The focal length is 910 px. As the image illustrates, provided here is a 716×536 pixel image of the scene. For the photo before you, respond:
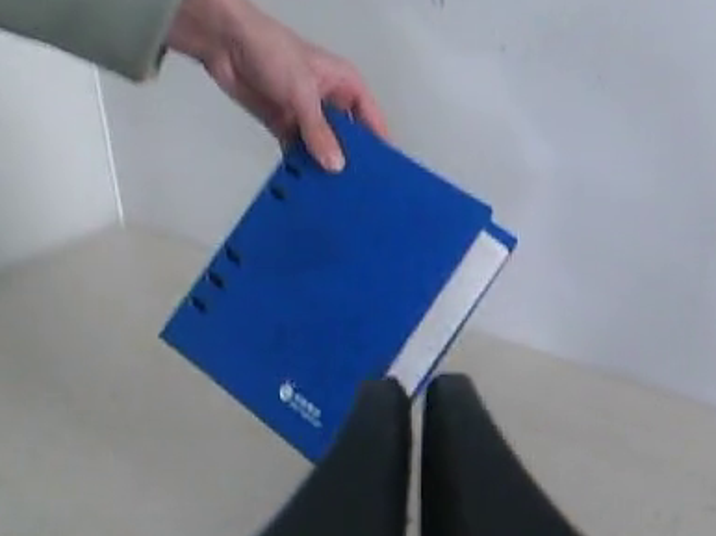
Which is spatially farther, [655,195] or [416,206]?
[655,195]

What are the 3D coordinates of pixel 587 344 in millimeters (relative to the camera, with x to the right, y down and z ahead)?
(213, 71, 844)

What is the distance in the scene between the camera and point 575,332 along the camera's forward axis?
2.781 ft

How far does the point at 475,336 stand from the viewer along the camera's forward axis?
3.020 feet

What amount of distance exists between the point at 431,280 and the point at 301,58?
0.511ft

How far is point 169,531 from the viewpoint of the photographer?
70.5 cm

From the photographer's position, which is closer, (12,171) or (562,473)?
(562,473)

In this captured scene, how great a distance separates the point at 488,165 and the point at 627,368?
224 mm

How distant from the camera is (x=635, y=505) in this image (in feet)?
2.208

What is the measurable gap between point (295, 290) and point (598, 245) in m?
0.377

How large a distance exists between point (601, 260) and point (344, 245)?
1.212ft

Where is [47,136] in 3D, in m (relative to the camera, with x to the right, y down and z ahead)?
(-0.383, -0.165, 1.162)

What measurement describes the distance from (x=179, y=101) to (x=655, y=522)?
73.5 centimetres

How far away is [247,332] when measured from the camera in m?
0.523

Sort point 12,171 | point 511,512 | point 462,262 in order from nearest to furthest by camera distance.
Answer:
point 511,512 → point 462,262 → point 12,171

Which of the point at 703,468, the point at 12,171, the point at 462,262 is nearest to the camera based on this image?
the point at 462,262

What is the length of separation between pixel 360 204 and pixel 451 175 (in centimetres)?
38.5

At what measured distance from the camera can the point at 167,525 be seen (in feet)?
2.329

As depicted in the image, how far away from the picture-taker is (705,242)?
728 millimetres

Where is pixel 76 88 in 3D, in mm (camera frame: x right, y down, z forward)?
(-353, -228, 1176)

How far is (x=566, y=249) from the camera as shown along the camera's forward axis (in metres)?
0.821

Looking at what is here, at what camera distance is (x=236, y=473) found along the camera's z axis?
2.483ft

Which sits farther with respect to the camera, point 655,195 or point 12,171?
point 12,171
